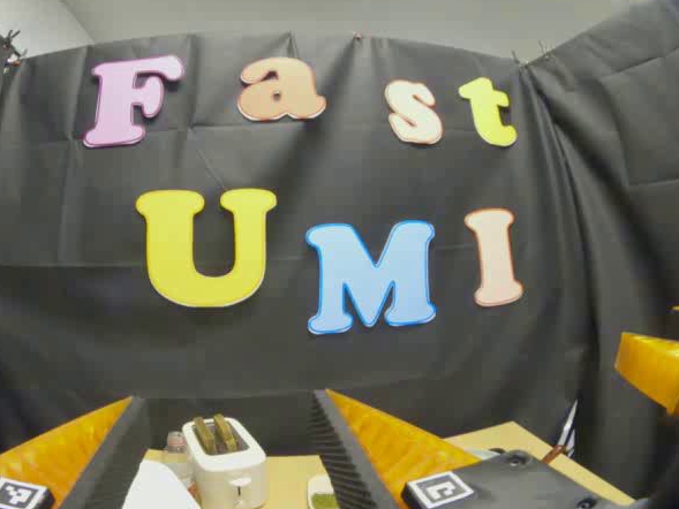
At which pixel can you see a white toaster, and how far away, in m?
(224, 466), 0.559 m

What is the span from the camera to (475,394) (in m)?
1.044

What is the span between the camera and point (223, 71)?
3.085 ft

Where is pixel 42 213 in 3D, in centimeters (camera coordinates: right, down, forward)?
(-78.6, -12.2, 74.5)

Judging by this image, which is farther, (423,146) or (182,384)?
(423,146)

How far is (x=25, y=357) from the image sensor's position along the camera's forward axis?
2.282 ft

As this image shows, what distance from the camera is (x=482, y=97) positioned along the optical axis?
3.724ft

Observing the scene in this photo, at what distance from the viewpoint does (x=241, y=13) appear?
6.475 ft

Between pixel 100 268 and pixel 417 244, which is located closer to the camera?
pixel 100 268

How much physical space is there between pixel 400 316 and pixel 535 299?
504mm

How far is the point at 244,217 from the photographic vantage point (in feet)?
2.991

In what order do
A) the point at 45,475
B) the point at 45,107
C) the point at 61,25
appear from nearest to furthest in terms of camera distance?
the point at 45,475
the point at 45,107
the point at 61,25

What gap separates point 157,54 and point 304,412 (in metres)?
1.303

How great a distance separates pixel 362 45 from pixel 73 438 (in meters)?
1.316

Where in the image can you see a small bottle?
[176, 453]

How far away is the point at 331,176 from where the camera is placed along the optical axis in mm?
990

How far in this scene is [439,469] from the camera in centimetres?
9.5

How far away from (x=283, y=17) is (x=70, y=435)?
2793 millimetres

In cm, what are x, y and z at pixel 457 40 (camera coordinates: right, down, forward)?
(108.4, -181.8, 236.2)
